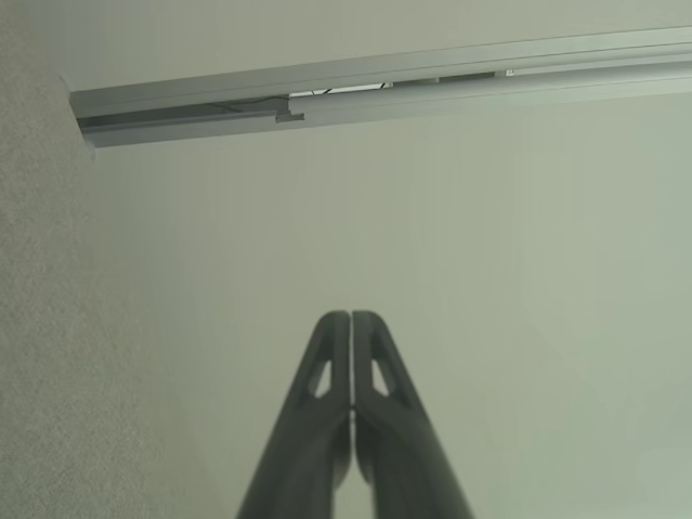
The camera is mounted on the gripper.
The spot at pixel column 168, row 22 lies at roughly 0.594 metres from the camera.
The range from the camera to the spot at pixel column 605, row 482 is 1.003 metres.
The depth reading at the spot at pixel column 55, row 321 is 0.281 metres.
